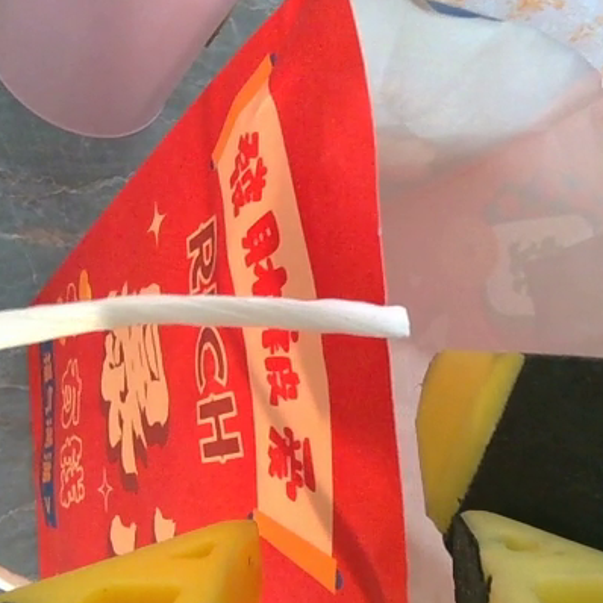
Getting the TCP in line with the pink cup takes 13 cm to the left and 7 cm up.
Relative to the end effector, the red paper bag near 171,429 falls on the left.
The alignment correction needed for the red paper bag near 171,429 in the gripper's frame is 5 cm to the left and 2 cm down.
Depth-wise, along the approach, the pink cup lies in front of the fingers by 24 cm.
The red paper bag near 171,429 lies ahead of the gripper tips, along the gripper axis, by 6 cm.
